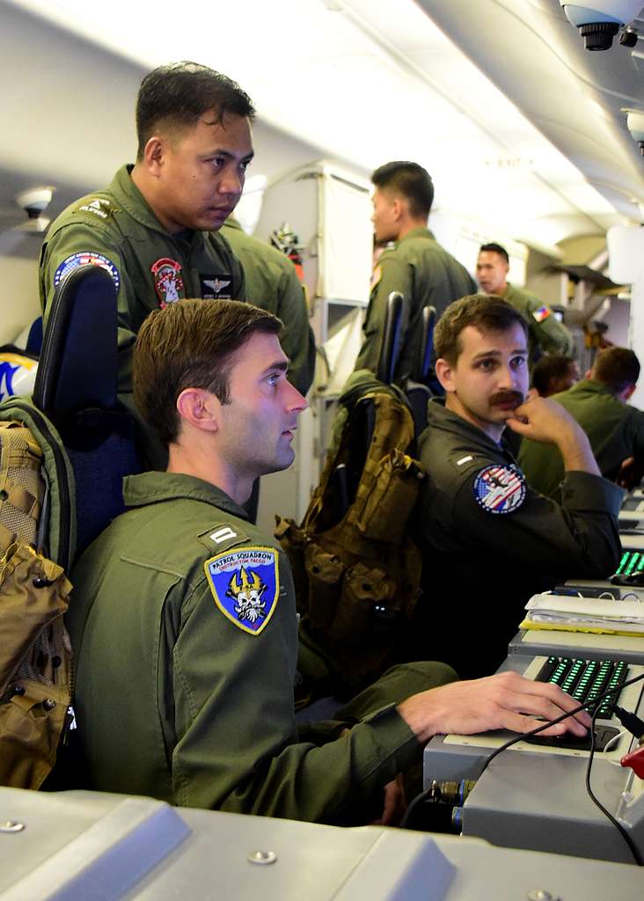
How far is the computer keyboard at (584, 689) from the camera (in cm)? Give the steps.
Endpoints: (545, 662), (617, 703)
True size: about 12.0 cm
Size in pixels = sqrt((617 - 545)^2 + (703 - 662)^2) = 83 px
Focal length: about 1080 px
Distance from the camera = focal length * true size / size in pixels = 1080 * 12.0 / 83 = 156.1 cm
